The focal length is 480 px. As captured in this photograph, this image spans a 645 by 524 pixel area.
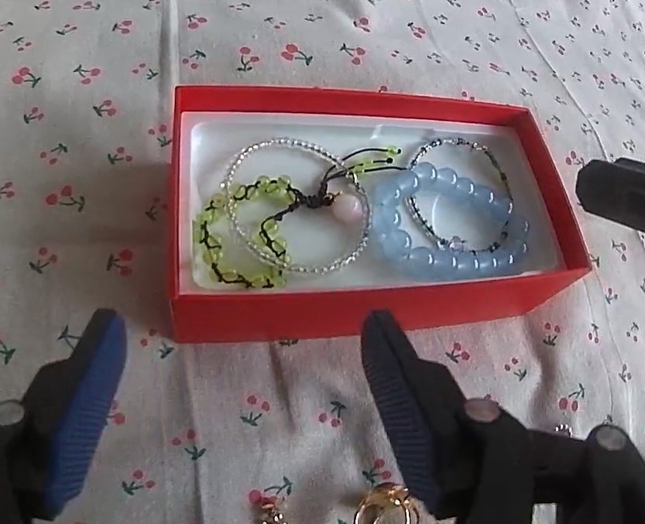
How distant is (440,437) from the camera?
0.256 feet

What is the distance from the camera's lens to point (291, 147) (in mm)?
197

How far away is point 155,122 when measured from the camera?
22.2 centimetres

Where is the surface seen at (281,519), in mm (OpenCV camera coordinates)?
(-12, 103, 170)

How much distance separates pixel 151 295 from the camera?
19.2cm

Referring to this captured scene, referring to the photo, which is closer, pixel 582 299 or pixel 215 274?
pixel 215 274

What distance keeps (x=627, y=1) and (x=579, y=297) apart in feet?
1.307

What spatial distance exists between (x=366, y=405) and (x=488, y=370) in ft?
0.209

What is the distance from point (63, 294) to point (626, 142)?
0.392 metres

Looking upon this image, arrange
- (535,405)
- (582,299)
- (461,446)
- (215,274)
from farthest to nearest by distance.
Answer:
(582,299), (535,405), (215,274), (461,446)

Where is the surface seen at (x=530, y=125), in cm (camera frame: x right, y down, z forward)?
(10.9, -6.5, 22.1)

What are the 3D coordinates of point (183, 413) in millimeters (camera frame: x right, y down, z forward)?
(-52, 61, 176)

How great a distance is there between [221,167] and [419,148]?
0.304 ft

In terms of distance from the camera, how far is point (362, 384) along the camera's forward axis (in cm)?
19.8

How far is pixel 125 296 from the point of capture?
0.187 m

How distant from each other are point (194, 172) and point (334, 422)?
11.7 centimetres

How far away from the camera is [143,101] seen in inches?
8.81

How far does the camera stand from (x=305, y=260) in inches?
7.05

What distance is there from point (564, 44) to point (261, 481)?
41.3 centimetres

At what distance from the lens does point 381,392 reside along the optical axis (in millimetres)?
105

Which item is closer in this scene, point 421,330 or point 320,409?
point 320,409

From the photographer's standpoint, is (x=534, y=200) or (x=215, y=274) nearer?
(x=215, y=274)

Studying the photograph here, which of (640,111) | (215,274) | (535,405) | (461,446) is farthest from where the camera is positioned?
(640,111)
